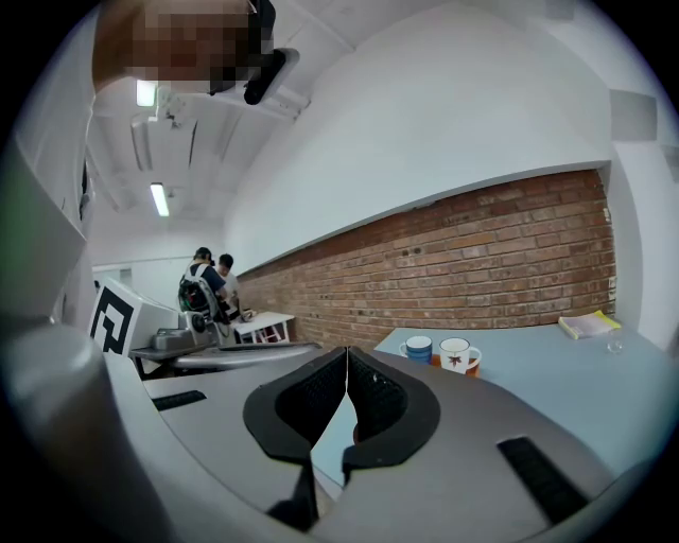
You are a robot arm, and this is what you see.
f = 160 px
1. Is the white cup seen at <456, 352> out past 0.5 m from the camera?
No.
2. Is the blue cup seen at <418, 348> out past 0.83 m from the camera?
No.
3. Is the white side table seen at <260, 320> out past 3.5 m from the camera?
No.
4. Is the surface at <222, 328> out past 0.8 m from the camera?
Yes.
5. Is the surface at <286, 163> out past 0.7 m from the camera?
Yes.
